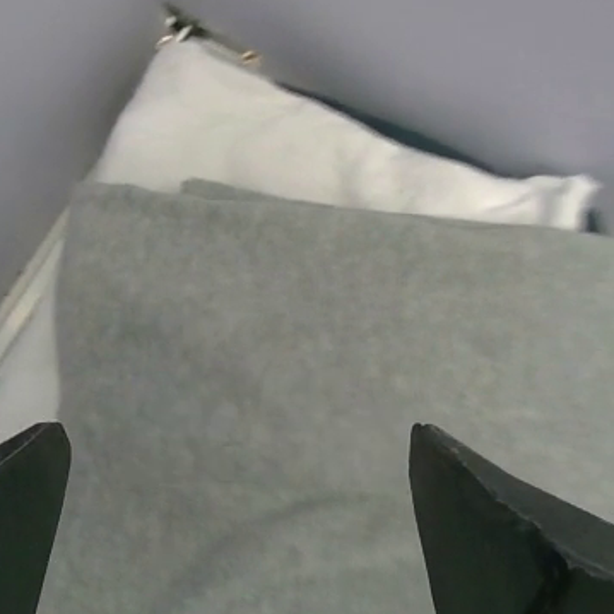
[request] Is the grey cloth at 255,349 less than 10 centimetres from the gripper's fingertips?
A) No
B) Yes
[reply] A)
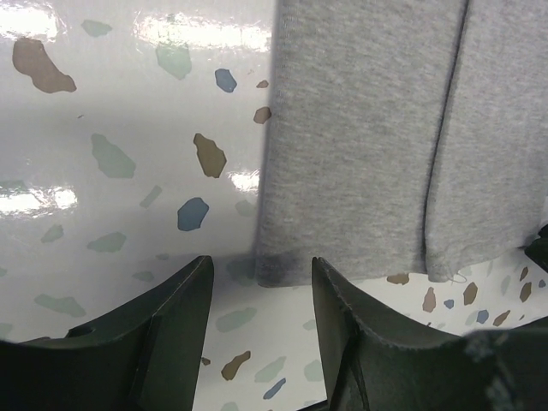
[request] Is the grey cloth at 490,181 less than 20 centimetres from the gripper's fingertips?
A) No
B) Yes
[reply] B)
